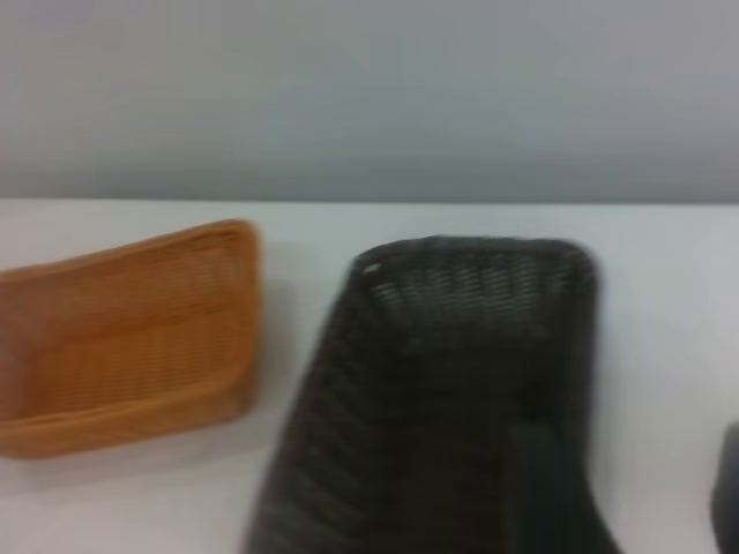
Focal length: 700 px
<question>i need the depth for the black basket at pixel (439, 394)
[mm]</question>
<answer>573</answer>
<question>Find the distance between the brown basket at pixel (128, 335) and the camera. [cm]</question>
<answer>71.1</answer>
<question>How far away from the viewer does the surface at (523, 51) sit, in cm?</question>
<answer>64.6</answer>
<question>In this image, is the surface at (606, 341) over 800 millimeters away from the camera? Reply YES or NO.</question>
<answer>NO.</answer>
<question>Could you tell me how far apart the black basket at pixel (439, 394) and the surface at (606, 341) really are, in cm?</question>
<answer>14.2</answer>
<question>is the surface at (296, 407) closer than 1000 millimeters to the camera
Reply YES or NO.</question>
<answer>YES.</answer>
